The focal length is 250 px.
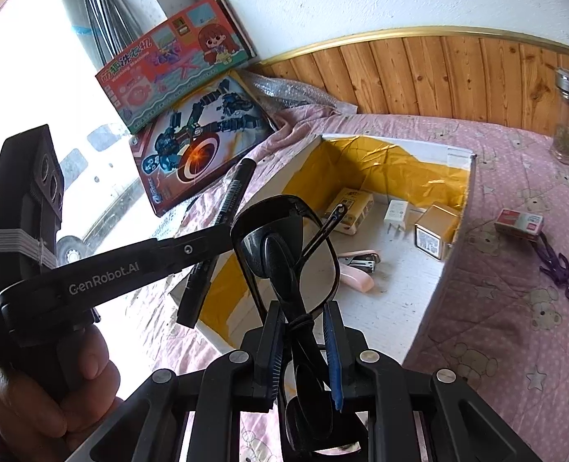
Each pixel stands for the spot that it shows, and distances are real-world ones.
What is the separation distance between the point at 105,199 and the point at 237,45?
900 mm

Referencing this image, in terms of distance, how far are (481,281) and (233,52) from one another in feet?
2.92

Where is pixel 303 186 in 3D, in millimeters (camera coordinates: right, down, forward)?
(27, -64, 361)

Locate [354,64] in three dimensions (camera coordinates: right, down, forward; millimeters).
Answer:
(173, -441, 547)

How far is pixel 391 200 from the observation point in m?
0.35

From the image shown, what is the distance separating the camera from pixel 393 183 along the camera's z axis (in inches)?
13.31

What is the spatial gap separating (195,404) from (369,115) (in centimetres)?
71.0

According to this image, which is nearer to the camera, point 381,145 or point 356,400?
point 356,400

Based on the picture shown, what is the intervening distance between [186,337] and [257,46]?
2.777 ft

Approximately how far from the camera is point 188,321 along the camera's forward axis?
0.15 meters

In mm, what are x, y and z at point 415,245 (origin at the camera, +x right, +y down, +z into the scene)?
(170, 17, 300)

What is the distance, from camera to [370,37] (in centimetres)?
45.5

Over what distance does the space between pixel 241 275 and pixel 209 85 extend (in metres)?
0.69

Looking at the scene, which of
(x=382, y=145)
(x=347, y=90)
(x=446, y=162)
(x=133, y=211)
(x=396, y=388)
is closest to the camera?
(x=396, y=388)

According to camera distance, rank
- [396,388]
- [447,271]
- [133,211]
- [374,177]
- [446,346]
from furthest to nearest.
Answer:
[133,211], [374,177], [446,346], [447,271], [396,388]

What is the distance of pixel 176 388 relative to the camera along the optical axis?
0.06 m

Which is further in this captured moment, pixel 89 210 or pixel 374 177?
pixel 89 210

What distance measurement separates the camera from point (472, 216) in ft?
0.95

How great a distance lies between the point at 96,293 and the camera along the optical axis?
0.07m

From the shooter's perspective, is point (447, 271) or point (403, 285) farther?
point (403, 285)

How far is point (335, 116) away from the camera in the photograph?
2.215ft

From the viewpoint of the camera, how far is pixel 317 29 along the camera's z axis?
20.48 inches

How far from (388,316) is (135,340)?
465mm
